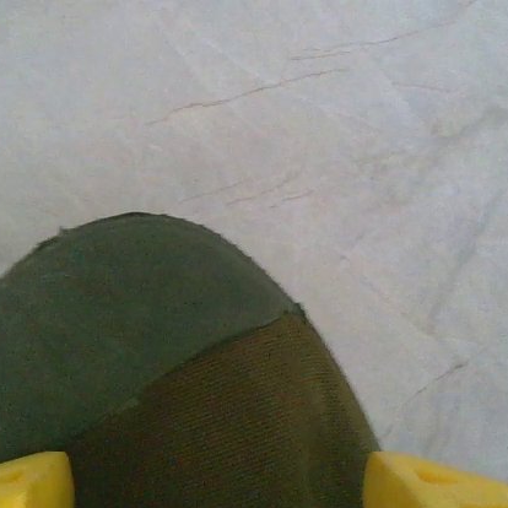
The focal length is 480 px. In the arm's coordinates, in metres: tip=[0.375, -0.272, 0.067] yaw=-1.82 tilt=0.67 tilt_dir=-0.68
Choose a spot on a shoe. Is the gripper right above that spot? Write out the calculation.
Shoe: at (162, 369)
Going straight down, the gripper lands at: (219, 478)
Offset right in the image ≈ -0.011 m
Offset up in the image ≈ 0.021 m
Image right, in the arm's axes = (cos(yaw), sin(yaw)) = (cos(-1.82), sin(-1.82)) = (-0.247, -0.969)
Image up, in the arm's axes = (-sin(yaw), cos(yaw)) = (0.969, -0.247)
Move = offset right · image right + offset up · image up = -0.011 · (-0.247, -0.969) + 0.021 · (0.969, -0.247) = (0.023, 0.005) m
New position = tip + move = (0.375, -0.272) + (0.023, 0.005) = (0.398, -0.267) m
Length of the move = √(0.023² + 0.005²) = 0.024 m
Lined up (within 0.02 m)? 0.024 ≥ 0.02, so no
